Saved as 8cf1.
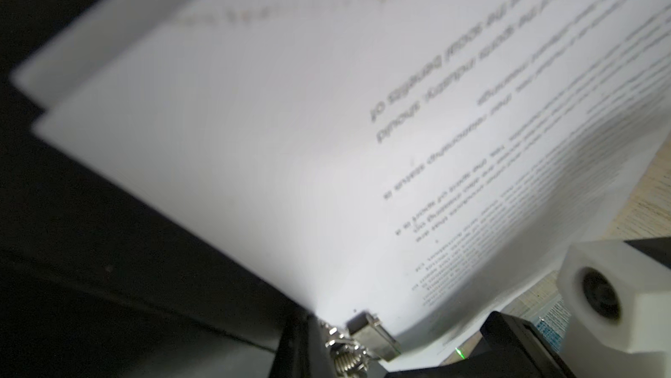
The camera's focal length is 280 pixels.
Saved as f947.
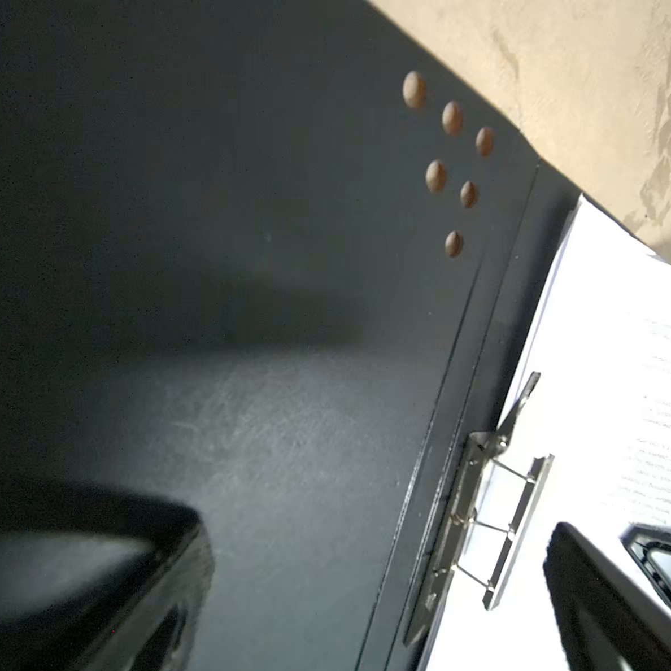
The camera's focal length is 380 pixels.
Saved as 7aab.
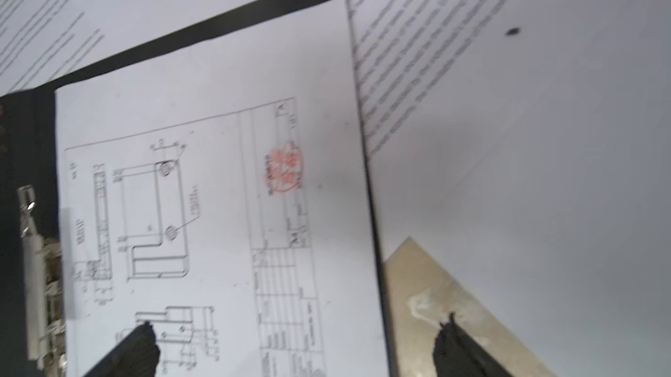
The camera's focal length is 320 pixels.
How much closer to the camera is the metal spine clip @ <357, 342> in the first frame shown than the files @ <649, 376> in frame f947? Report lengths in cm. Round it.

9 centimeters

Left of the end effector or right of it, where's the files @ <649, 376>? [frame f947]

right

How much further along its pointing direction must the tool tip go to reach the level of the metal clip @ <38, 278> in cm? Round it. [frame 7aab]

roughly 11 centimeters

